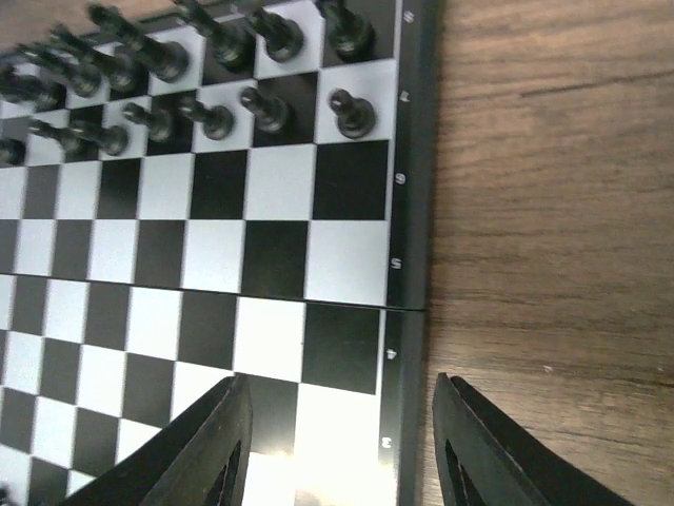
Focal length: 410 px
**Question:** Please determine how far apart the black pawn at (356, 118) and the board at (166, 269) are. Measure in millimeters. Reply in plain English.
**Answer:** Approximately 112 millimetres.

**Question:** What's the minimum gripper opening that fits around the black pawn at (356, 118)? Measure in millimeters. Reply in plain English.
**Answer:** Around 14 millimetres across.

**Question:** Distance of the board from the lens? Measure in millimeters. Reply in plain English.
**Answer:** It's roughly 193 millimetres from the lens.

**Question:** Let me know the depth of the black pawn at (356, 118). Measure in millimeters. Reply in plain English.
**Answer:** It's 154 millimetres away.

